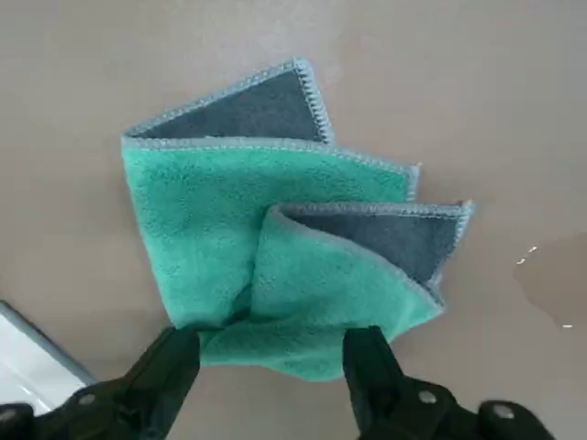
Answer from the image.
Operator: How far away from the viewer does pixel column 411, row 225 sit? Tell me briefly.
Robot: Close to 172 mm.
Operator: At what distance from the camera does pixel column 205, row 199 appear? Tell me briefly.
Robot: I'd estimate 164 mm.
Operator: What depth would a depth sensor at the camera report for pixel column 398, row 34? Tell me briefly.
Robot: Around 157 mm.
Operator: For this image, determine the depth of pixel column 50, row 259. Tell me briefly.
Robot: Close to 183 mm.
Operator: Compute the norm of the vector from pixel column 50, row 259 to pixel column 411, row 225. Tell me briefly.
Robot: That's roughly 185 mm.
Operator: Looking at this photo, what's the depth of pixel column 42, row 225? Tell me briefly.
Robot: It's 178 mm away.
